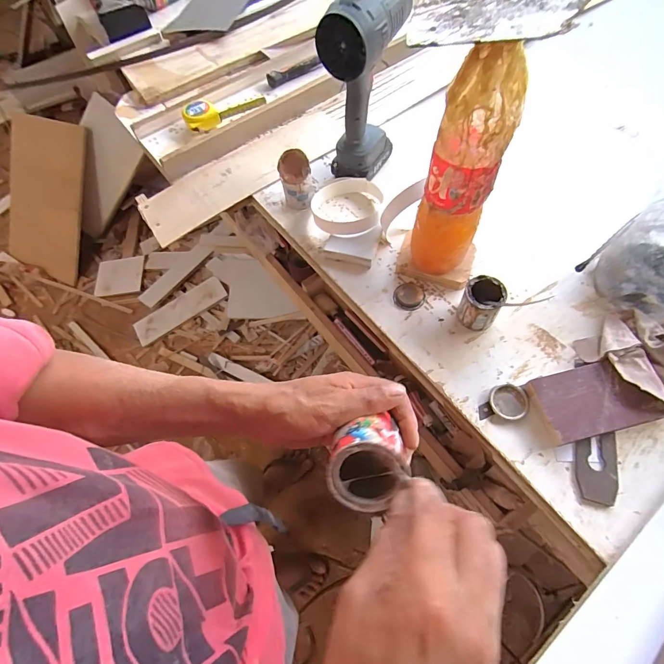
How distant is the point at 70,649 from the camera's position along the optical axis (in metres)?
0.180

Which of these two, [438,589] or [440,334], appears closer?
[438,589]

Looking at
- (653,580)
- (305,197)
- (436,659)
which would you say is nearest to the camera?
(436,659)

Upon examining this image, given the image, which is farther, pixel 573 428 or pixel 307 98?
pixel 307 98

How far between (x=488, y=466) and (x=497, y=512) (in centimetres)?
6.8

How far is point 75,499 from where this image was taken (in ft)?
0.729

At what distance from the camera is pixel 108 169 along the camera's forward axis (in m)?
1.630

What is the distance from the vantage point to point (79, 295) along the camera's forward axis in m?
1.625

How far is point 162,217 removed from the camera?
69.1 cm

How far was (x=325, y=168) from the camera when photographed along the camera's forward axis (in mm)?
734

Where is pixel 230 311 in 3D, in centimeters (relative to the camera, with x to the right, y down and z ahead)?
(-40.0, -8.1, 148.5)

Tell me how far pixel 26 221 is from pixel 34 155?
0.318m

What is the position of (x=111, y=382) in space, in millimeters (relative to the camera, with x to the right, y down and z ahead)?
(-172, 39, 293)

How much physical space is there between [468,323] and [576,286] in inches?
7.15

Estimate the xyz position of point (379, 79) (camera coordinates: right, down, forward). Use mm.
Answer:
(106, -564, 841)

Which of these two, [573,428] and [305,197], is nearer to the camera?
[573,428]

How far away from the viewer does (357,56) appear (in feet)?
1.656

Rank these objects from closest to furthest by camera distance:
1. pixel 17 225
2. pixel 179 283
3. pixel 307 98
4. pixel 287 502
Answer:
pixel 307 98 < pixel 287 502 < pixel 179 283 < pixel 17 225

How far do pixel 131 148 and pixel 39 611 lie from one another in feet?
5.936

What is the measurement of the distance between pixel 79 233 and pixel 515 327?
6.360 ft

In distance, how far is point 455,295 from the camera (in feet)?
1.853

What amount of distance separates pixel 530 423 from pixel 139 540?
0.427 m

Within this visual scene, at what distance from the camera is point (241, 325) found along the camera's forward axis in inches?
57.08
